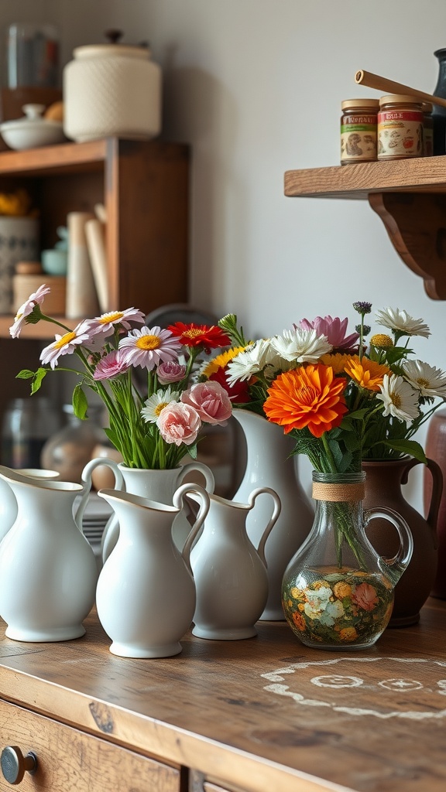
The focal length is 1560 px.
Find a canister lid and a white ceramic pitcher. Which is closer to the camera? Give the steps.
Canister lid: at (112, 49), depth ≈ 282.3 cm
White ceramic pitcher: at (149, 575), depth ≈ 192.8 cm
Comparison: 192.8 < 282.3
Closer: white ceramic pitcher
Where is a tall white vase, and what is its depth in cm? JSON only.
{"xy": [289, 495], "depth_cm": 214.2}
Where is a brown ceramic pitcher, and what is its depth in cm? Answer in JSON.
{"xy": [418, 526], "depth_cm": 212.7}
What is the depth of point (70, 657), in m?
1.947
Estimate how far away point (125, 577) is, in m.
1.931
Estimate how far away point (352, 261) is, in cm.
256.0
